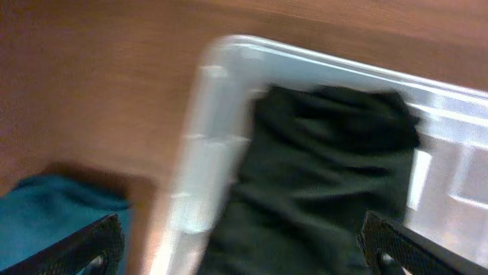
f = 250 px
> Camera stays still; the teal garment @ (53, 205) moves. Right or left to be horizontally centred?
right
> Which direction, right or left, would a robot push the teal garment @ (53, 205) to get it to the black garment @ (324, 172)?
right
